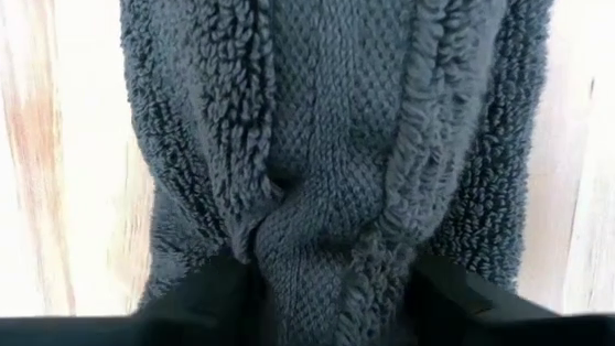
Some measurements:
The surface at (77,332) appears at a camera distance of 0.032 meters.
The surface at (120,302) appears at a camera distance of 0.130 meters.
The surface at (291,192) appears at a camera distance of 0.082 meters.
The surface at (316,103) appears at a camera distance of 0.079 meters.
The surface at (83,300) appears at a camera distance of 0.132 meters.
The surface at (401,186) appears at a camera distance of 0.081 meters.
